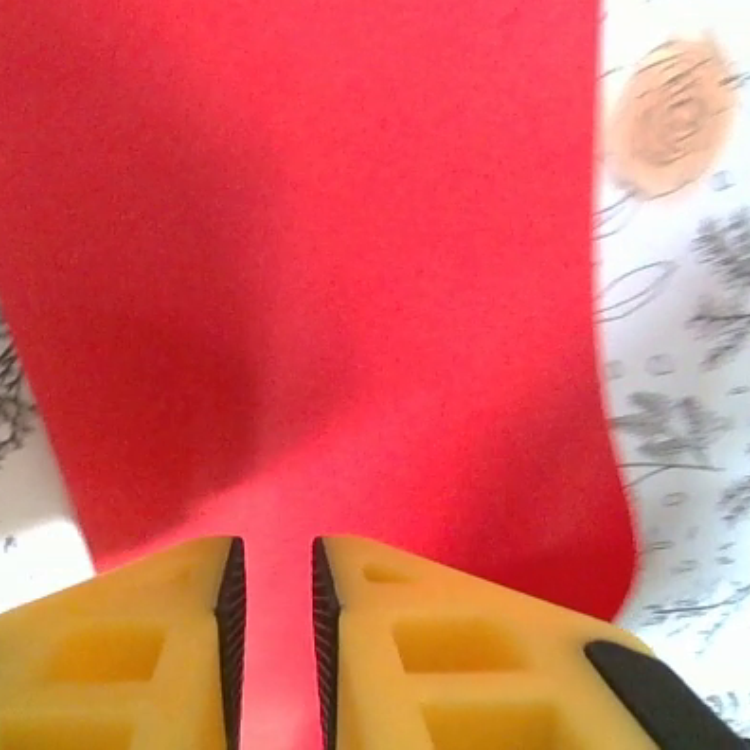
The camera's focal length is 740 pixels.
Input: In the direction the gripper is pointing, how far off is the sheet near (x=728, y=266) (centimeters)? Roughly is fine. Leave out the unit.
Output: 6
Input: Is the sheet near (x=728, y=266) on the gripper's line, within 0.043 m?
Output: no
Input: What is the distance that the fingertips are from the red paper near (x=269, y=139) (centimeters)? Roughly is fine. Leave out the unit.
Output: 5
